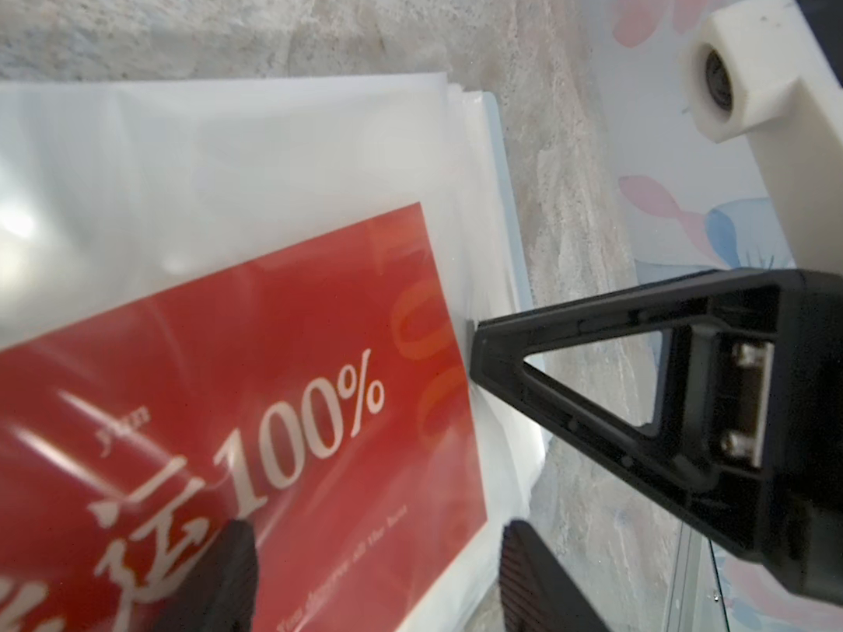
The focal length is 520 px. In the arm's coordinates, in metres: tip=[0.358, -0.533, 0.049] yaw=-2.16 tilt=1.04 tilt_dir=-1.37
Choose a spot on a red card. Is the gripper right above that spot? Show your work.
Red card: pixel (293, 363)
Where the gripper would land: (302, 516)
Error right in the picture ≈ -0.004 m
Error up in the picture ≈ 0.029 m
Picture right, in the arm's axes = (cos(yaw), sin(yaw)) = (cos(-2.16), sin(-2.16)) = (-0.556, -0.831)
Picture up, in the arm's axes = (-sin(yaw), cos(yaw)) = (0.831, -0.556)
Move = error right * picture right + error up * picture up = -0.004 * (-0.556, -0.831) + 0.029 * (0.831, -0.556) = (0.026, -0.013) m
New position = tip + move = (0.358, -0.533) + (0.026, -0.013) = (0.384, -0.546) m
Distance to move = sqrt(0.026^2 + (-0.013)^2) = 0.029 m
Lined up (within 0.02 m)? 0.029 >= 0.02, so no
